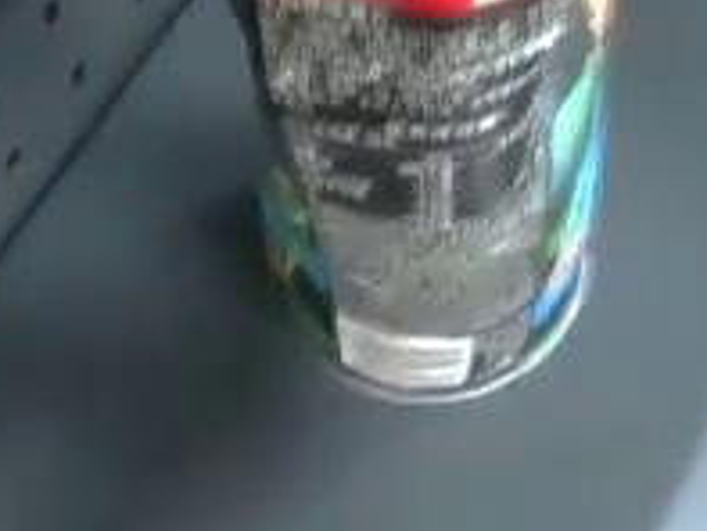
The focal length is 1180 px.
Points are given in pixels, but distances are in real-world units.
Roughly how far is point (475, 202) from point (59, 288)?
12.4 cm

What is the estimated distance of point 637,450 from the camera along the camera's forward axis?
244 millimetres

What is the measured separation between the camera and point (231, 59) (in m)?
0.276

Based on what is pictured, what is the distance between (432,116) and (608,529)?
12.4 centimetres

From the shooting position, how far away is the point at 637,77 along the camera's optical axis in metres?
0.279

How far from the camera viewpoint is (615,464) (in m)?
0.243

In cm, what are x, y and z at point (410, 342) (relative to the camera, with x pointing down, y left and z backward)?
(1.3, -0.9, -20.1)

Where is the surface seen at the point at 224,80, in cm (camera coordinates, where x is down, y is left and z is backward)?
(-4.3, 3.1, -27.4)

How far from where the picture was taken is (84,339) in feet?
0.824

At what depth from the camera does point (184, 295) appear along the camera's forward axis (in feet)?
0.837

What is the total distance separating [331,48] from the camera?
0.135 meters

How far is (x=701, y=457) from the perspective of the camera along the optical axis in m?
0.243

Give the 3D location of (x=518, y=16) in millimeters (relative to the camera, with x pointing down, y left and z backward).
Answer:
(-27, -18, -131)

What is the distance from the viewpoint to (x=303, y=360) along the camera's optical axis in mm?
251

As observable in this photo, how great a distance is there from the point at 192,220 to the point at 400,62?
13.3 cm
